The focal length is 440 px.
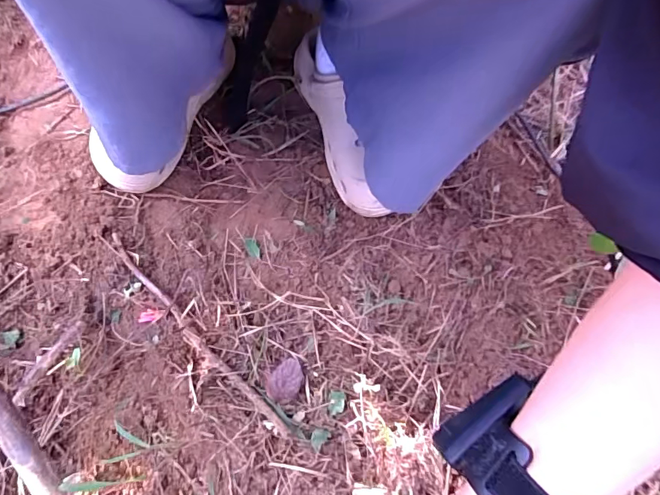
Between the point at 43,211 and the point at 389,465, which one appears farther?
the point at 43,211

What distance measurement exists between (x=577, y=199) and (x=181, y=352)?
34.2 centimetres

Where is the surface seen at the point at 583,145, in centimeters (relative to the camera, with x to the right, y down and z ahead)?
(9.7, -3.9, 18.8)

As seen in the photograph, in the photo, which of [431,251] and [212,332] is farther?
[431,251]

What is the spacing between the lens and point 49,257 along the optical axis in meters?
0.414

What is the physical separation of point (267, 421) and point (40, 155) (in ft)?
1.281

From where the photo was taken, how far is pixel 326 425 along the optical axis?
0.402 metres

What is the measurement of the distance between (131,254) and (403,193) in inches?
10.71

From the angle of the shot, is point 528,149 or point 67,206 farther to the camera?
point 528,149

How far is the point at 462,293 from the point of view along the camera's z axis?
0.470 metres

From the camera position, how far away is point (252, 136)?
1.633 ft

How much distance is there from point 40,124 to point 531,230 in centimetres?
57.0

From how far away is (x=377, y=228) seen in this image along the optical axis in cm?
48.8

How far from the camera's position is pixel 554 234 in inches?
20.13

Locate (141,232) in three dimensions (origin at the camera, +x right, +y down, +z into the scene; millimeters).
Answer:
(-203, -16, 448)

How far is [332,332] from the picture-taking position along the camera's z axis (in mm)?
430

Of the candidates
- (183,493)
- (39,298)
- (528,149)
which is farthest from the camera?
(528,149)

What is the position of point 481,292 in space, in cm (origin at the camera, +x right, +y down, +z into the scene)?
(15.0, 4.6, 47.2)

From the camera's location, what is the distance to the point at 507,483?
221 mm

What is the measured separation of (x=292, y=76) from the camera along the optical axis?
1.776ft

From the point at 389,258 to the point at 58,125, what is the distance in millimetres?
413

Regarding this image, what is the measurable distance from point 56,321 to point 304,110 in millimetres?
368

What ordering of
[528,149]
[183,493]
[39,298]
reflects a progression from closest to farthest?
[183,493] → [39,298] → [528,149]
